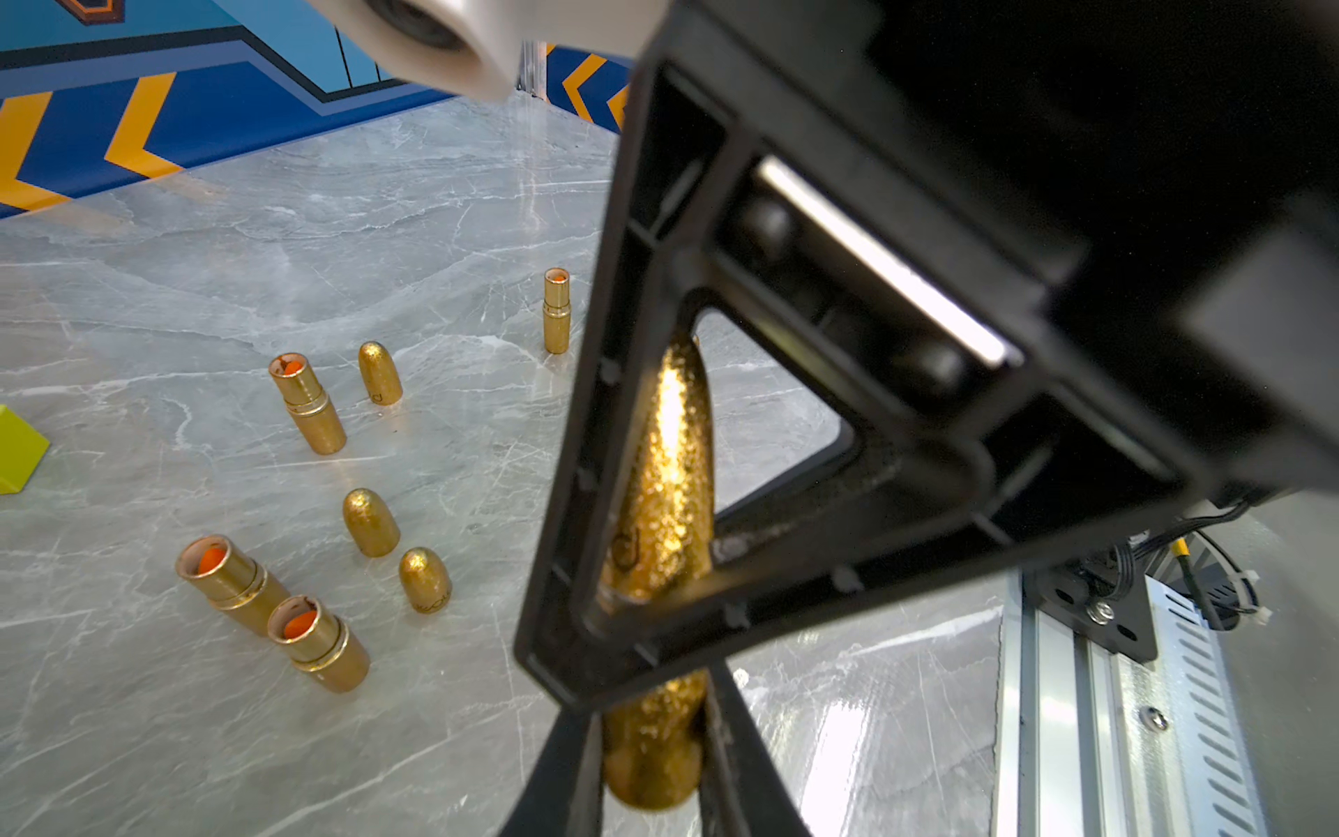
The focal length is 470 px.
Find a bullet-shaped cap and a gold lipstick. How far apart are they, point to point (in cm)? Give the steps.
Bullet-shaped cap: pixel (369, 521), depth ≈ 22.3 cm
Gold lipstick: pixel (309, 405), depth ≈ 24.4 cm
Gap in the image plane ≈ 6.8 cm
Depth gap = 24.4 - 22.3 = 2.1 cm
Straight-line distance = sqrt(gap in the image plane^2 + depth gap^2) = sqrt(6.8^2 + 2.1^2) = 7.1 cm
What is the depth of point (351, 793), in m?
0.184
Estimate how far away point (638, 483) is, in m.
0.072
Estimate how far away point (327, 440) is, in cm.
26.3
